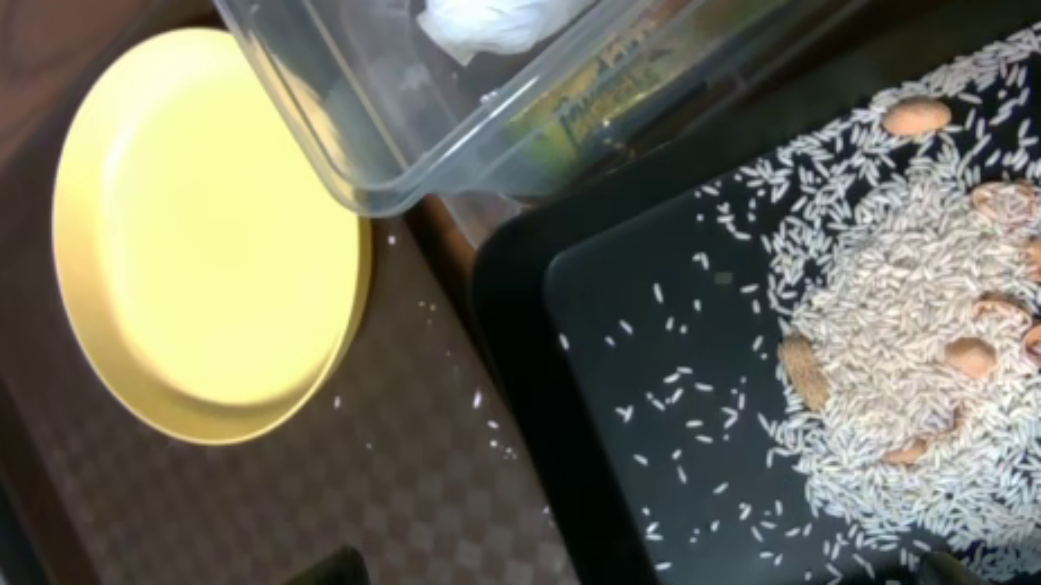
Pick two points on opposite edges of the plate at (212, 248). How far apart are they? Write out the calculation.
True span ≈ 17.9 cm
Edges: (87, 97), (305, 400)
Span in the image = √((305 − 87)² + (400 − 97)²) = 373 px
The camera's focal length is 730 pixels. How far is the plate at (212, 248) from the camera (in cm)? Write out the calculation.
Depth = focal length × true span / span in the image = 730 × 17.9 / 373 = 35.0 cm
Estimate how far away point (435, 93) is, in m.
0.298
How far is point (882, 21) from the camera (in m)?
0.242
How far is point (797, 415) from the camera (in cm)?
26.4
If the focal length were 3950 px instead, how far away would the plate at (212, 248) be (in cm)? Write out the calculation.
Depth = focal length × true span / span in the image = 3950 × 17.9 / 373 = 189.6 cm
